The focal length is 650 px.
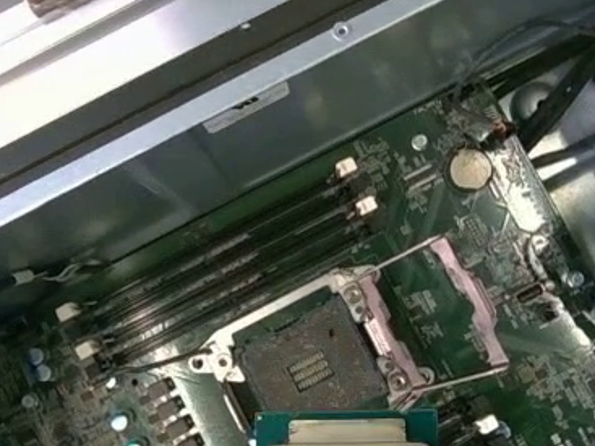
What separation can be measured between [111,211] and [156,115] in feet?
0.307

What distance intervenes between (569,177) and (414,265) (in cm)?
9.6

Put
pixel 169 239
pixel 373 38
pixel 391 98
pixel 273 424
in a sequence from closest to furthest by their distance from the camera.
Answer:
pixel 273 424, pixel 373 38, pixel 391 98, pixel 169 239

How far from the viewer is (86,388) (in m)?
0.311

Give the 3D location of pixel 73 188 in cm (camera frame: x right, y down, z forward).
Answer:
(-5.9, -0.9, 17.2)

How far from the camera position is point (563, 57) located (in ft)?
1.101

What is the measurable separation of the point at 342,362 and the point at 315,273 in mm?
45

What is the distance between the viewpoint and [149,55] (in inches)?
14.11

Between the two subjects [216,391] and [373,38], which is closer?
[373,38]

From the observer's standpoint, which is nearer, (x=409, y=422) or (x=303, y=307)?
(x=409, y=422)

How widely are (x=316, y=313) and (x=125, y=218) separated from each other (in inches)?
3.91

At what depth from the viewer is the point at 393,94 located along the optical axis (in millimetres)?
285

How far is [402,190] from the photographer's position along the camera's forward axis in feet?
1.039

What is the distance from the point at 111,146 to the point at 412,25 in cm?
9.1

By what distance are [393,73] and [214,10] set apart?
147 mm

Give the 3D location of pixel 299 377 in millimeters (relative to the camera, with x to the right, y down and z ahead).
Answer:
(1, 73, 303)

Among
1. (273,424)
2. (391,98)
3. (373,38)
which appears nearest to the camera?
(273,424)

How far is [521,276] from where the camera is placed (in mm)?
310

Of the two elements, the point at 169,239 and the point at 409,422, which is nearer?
the point at 409,422

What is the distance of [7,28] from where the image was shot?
0.363 meters

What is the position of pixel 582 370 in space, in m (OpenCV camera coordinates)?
(0.138, 0.071, 0.302)

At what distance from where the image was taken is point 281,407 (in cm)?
30.1

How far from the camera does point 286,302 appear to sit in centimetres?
31.0
